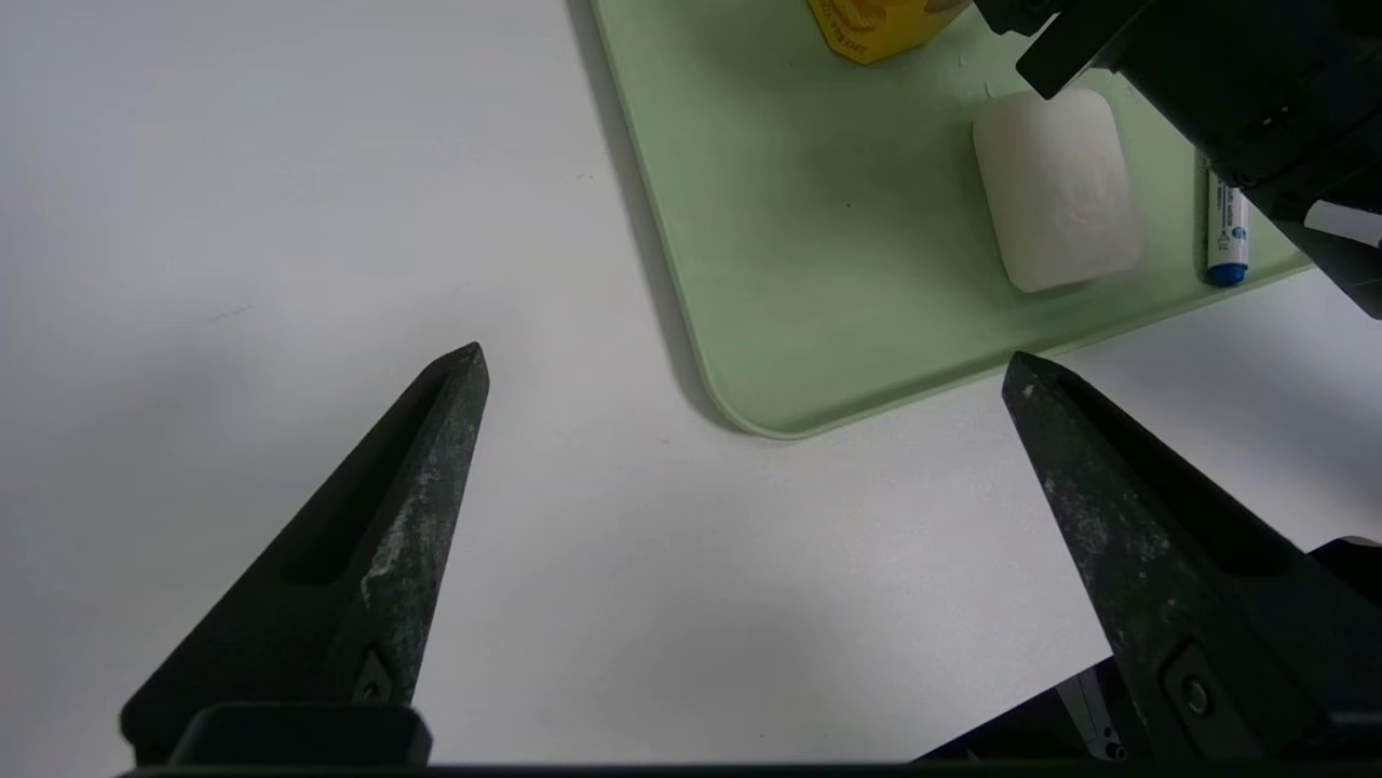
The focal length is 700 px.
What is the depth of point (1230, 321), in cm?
35.8
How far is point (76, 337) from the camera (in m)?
0.210
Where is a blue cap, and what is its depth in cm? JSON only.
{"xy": [1227, 276], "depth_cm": 34.3}
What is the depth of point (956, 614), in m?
0.294
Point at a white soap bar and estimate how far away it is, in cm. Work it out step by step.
Pixel: (1056, 190)
Edge pixels: (986, 203), (1128, 168)
Size in the image = sqrt((1128 - 986)**2 + (203 - 168)**2) = 146 px
True size ~ 6.6 cm
Depth = focal length * true size / size in the image = 700 * 6.6 / 146 = 31.6 cm
